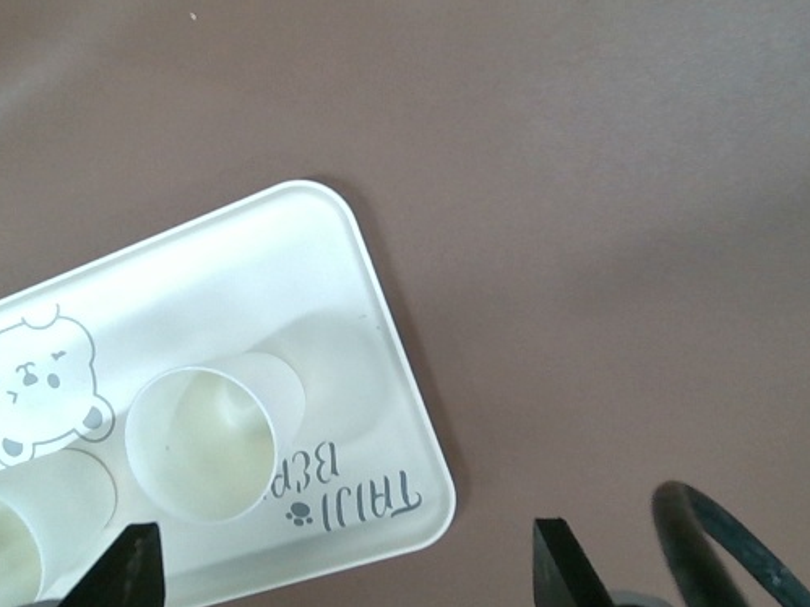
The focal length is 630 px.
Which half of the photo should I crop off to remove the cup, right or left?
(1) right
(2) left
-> 2
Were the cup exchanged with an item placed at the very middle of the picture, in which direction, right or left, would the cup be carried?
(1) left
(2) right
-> 2
